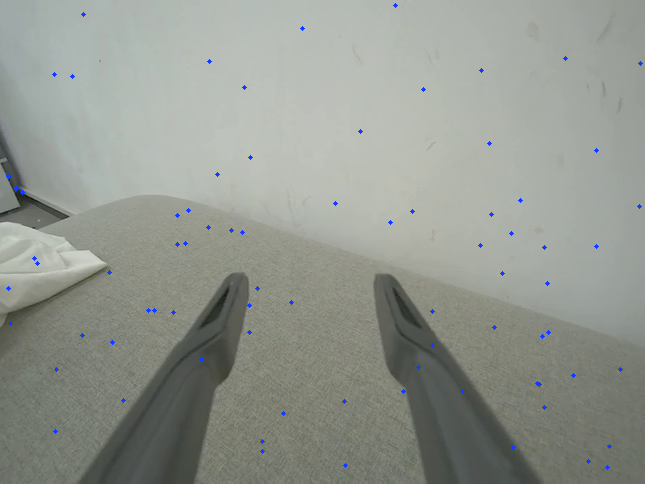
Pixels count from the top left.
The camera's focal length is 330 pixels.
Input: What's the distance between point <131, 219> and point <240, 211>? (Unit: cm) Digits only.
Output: 23.5
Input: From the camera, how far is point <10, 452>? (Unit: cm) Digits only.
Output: 19.9
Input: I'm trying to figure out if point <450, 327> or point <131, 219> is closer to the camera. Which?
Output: point <450, 327>
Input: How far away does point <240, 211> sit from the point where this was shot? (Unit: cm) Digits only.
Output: 69.0
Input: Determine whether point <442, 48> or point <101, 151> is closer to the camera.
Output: point <442, 48>
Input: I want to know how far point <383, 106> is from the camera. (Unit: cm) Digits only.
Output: 44.3
